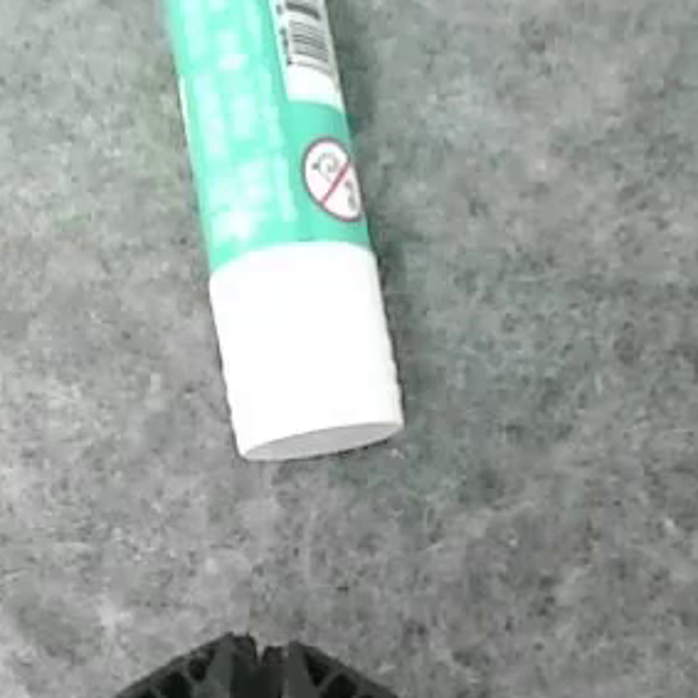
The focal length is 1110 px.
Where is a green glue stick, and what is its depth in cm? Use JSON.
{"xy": [272, 171], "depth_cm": 12.5}
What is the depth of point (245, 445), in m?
0.128
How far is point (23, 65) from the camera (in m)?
0.149
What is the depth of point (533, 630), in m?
0.137
